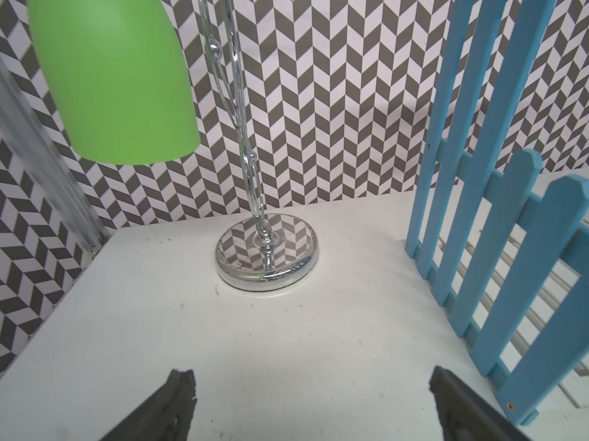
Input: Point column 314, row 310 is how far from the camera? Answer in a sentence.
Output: Point column 314, row 310 appears at a camera distance of 274 mm.
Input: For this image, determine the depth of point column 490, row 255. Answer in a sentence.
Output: From where the picture was taken, point column 490, row 255 is about 189 mm away.
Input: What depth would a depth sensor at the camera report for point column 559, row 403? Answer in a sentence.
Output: Along the camera's viewing axis, point column 559, row 403 is 180 mm out.
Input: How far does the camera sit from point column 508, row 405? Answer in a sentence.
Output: Point column 508, row 405 lies at roughly 175 mm from the camera.
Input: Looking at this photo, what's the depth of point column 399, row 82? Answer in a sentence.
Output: The camera sees point column 399, row 82 at a depth of 395 mm.
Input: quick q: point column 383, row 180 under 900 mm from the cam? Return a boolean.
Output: true
